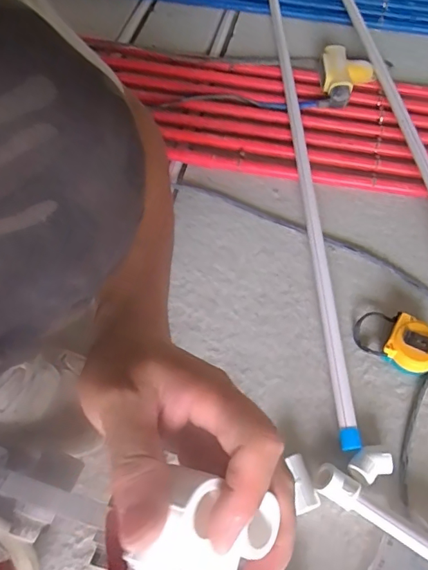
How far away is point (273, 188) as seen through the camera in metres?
0.712

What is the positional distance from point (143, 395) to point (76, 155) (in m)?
0.118

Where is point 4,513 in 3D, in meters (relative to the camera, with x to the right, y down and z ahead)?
(-0.206, 0.228, 0.497)

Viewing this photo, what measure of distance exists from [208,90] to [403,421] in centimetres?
62.6

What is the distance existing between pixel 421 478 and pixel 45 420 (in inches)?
16.00

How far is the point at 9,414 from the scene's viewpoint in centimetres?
49.2

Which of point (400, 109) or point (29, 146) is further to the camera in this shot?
point (400, 109)

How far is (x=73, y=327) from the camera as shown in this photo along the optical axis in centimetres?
63.2

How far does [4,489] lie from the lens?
1.396 feet

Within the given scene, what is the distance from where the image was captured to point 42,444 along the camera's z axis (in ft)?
1.593

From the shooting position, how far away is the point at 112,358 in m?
0.255

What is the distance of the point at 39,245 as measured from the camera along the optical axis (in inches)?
7.27

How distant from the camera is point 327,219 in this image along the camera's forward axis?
26.91 inches

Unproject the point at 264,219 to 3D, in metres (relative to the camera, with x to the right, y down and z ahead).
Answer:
(0.077, -0.100, 0.684)

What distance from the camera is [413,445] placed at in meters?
0.508

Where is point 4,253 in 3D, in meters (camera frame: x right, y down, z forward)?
(-0.077, -0.012, 0.182)

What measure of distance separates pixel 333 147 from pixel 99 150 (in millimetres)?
633

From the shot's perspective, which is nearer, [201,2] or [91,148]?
[91,148]

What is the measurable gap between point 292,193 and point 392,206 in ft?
0.516

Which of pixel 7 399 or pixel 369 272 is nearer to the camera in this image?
pixel 7 399

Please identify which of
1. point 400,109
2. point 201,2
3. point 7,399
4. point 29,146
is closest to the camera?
point 29,146

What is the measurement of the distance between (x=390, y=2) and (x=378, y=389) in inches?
33.40

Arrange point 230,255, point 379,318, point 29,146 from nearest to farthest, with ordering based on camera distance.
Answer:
point 29,146 → point 379,318 → point 230,255
